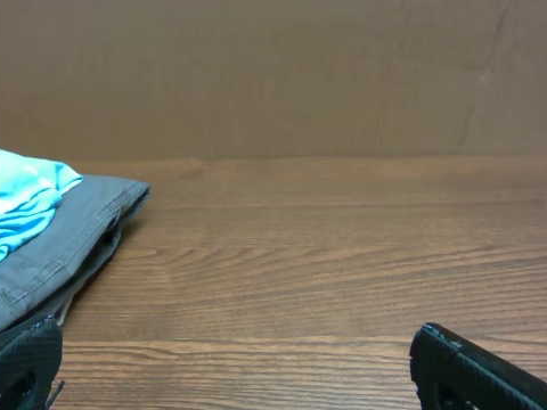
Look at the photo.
**Let me know whether the spot at 512,41 is farther from the camera than 140 centimetres.**
no

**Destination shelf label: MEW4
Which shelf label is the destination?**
Shelf label MEW4

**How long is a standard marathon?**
A standard marathon is about 42.2 kilometres long.

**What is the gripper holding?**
Nothing, it looks empty

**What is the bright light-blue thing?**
It is a piece of crumpled fabric.

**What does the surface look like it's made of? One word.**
Wood

**depth check: the spot at 80,273 beyond the spot at 495,26?**
no

